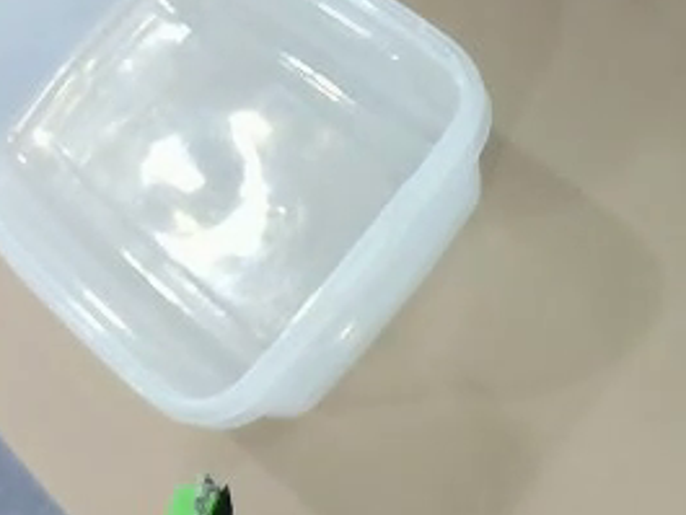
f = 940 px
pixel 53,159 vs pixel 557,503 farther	pixel 53,159
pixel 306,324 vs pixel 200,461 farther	pixel 200,461
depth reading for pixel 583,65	51 cm
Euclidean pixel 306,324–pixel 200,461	15 cm
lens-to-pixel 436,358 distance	49 cm
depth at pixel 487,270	49 cm
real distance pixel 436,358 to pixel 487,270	5 cm
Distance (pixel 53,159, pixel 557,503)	38 cm
